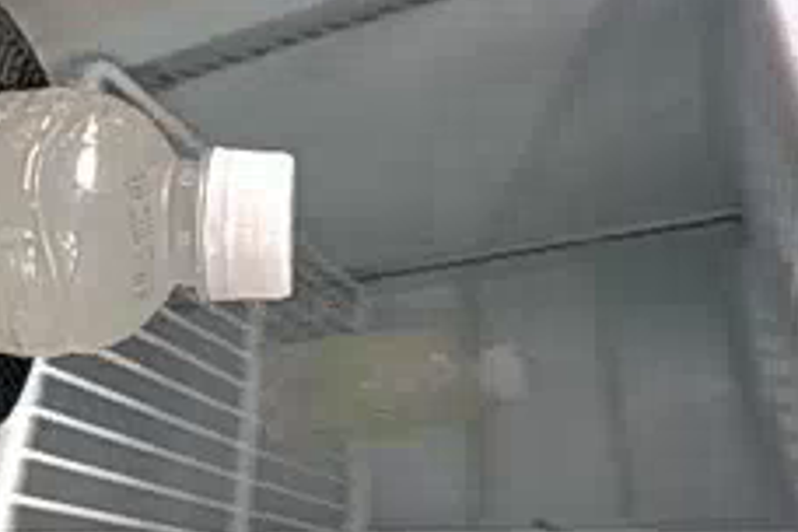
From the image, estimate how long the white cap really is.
3.0 centimetres

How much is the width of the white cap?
1.8 centimetres

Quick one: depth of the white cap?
15.3 centimetres

